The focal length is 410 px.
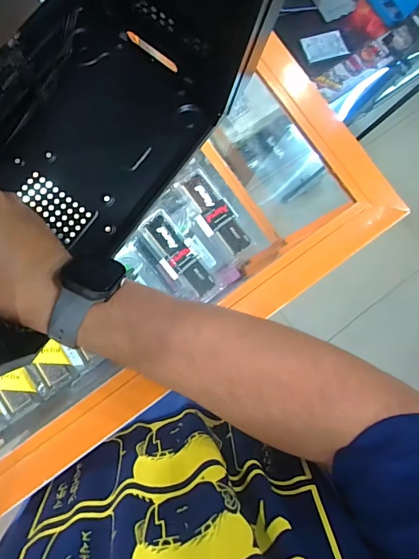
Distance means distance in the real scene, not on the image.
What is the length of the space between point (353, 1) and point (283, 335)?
83.1cm

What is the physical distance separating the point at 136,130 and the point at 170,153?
3.5cm

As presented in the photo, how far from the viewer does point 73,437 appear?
0.33 metres

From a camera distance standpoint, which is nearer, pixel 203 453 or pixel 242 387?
pixel 242 387

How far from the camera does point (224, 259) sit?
0.61m

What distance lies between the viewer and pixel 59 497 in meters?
0.30

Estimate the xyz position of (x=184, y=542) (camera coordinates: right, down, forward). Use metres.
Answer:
(-0.016, 0.156, 0.253)

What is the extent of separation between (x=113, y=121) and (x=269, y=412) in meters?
0.26

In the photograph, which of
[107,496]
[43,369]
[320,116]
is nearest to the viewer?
[107,496]

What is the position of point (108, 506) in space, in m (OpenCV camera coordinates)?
(-0.070, 0.153, 0.283)

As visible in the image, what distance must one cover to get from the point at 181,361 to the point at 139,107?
8.60 inches

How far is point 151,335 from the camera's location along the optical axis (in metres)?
0.27

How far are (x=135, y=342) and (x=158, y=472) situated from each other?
0.10 metres

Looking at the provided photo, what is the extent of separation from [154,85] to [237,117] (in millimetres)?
580

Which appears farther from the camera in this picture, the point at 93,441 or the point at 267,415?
the point at 93,441

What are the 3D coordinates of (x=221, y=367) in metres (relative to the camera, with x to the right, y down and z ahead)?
(0.007, 0.056, 0.269)

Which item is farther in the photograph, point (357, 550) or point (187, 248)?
point (187, 248)

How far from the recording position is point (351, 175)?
37.0cm

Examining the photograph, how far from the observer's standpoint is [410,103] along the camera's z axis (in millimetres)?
1932

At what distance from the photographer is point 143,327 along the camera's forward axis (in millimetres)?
265

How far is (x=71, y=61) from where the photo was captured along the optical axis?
354 mm

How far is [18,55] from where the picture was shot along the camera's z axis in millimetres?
297

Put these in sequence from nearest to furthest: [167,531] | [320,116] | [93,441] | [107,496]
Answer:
[167,531] → [107,496] → [93,441] → [320,116]
